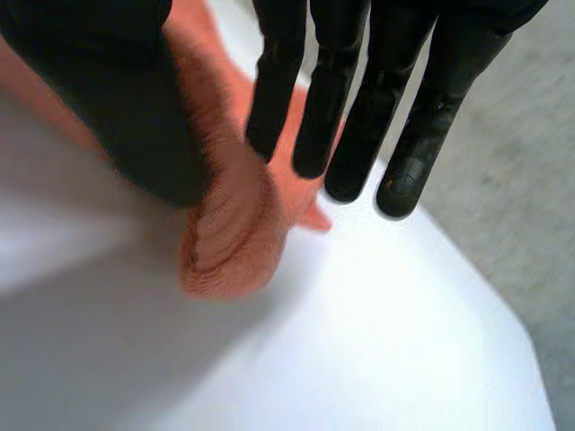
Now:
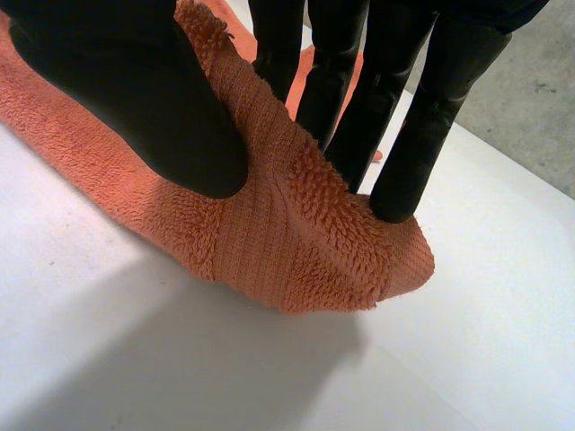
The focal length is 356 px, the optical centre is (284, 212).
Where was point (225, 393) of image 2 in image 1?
out of view
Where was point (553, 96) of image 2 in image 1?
[496, 191]
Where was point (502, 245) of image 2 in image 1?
[426, 343]
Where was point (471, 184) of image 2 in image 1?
[409, 267]
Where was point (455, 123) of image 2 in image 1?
hidden
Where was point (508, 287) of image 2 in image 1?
[423, 395]
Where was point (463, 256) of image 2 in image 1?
[387, 356]
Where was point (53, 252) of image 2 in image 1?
out of view
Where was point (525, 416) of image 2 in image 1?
out of view
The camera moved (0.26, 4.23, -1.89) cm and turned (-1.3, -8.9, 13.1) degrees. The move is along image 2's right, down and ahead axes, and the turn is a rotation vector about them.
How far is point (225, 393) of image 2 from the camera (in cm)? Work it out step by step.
In image 1: out of view, so can't triangulate
Depth ≈ 12.2 cm
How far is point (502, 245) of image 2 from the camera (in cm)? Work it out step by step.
In image 1: (426, 343)
Lens distortion: small
Corrected for the turn = (426, 343) rotated by (1.3, 8.9, -13.1) degrees = (521, 300)
Shift in y = 300 − 245 = 55 px
Pixels from centre = 300 − 212 = 88 px
Depth = (focal length × move down − pixels from centre × move ahead) ÷ shift = (356 × 4.23 − 88 × (-1.89)) ÷ 55 = (1505.88 − (-166.32)) ÷ 55 = 1672.2 ÷ 55 = 30.4 cm
